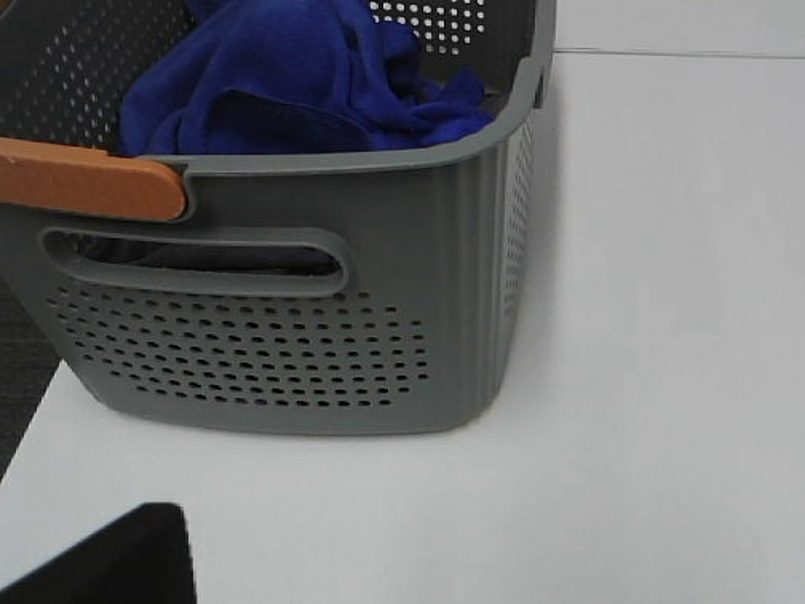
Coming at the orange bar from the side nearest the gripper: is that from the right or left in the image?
right
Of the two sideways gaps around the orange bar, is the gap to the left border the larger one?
no
